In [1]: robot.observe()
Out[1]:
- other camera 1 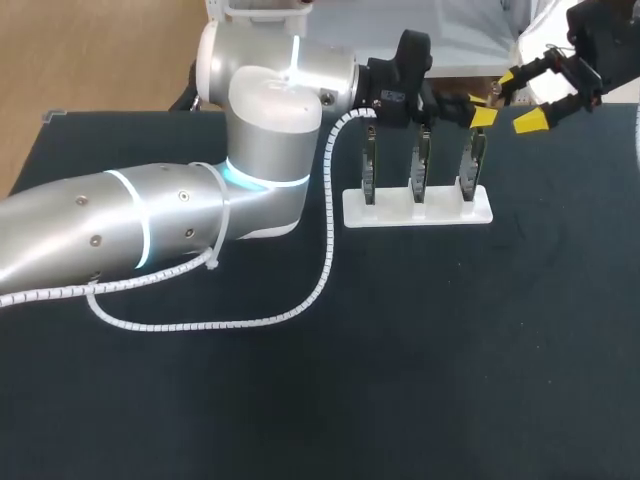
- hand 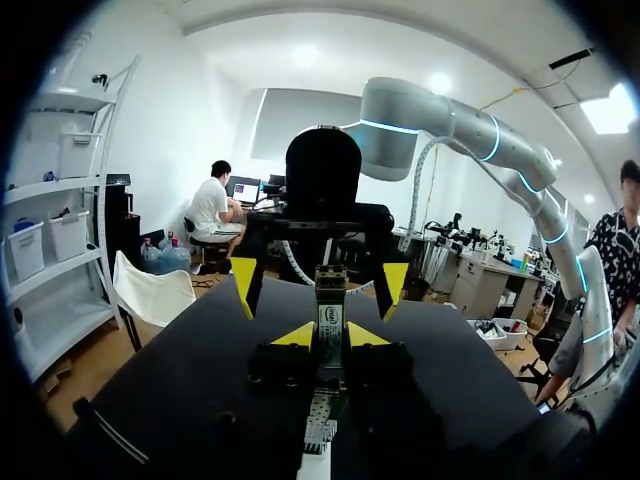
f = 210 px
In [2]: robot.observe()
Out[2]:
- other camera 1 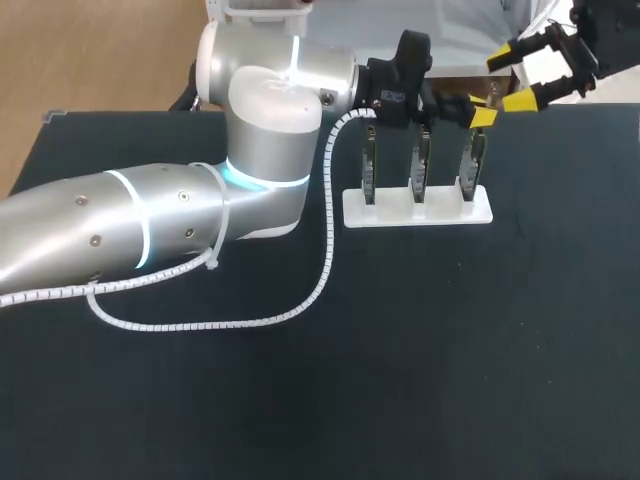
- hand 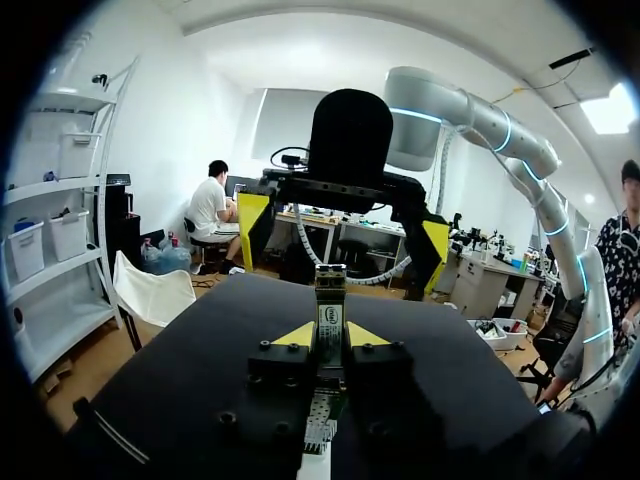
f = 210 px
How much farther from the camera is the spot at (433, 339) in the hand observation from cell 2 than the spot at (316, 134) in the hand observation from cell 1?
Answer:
0.8 feet
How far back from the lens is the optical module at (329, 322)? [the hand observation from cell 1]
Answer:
About 0.3 feet
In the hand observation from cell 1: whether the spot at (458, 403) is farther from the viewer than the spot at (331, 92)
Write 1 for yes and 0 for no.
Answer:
0
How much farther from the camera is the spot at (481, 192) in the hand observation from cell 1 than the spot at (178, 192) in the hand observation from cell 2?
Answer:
1.7 feet
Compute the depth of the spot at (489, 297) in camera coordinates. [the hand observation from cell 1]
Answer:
About 4.8 feet
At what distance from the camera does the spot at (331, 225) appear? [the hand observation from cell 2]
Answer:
About 7.1 feet
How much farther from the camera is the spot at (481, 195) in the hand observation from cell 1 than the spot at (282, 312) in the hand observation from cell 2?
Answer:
6.8 feet
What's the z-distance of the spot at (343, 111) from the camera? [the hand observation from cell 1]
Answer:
About 8.3 feet
